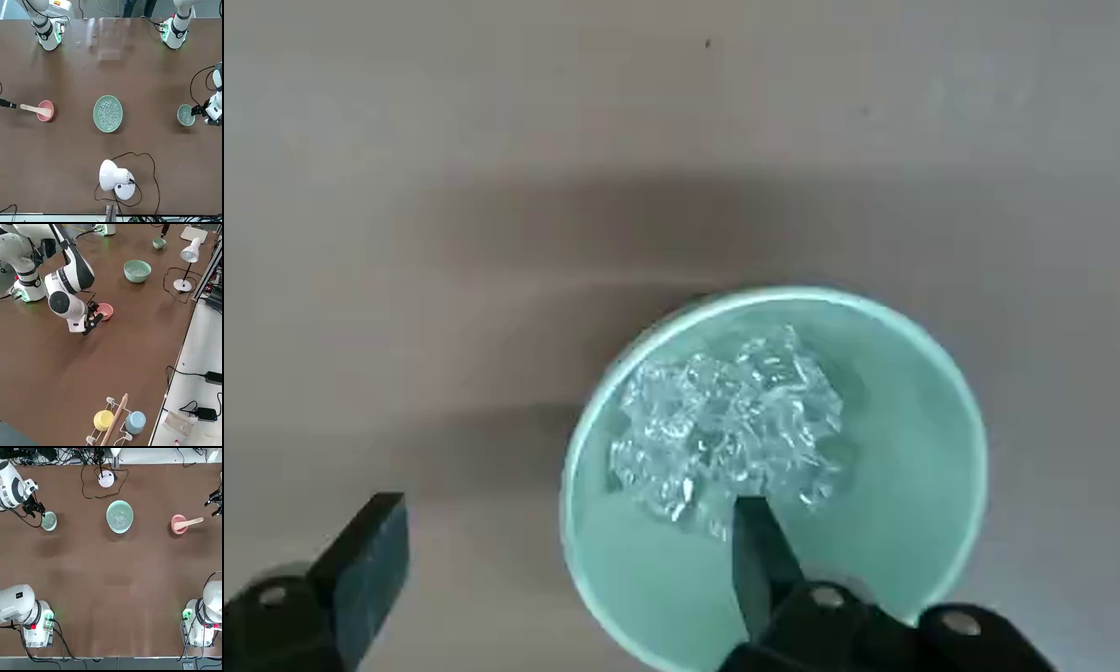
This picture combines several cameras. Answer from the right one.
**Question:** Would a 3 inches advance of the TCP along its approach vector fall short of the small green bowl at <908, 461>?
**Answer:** no

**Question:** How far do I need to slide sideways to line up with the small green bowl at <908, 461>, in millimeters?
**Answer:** right: 102 millimeters

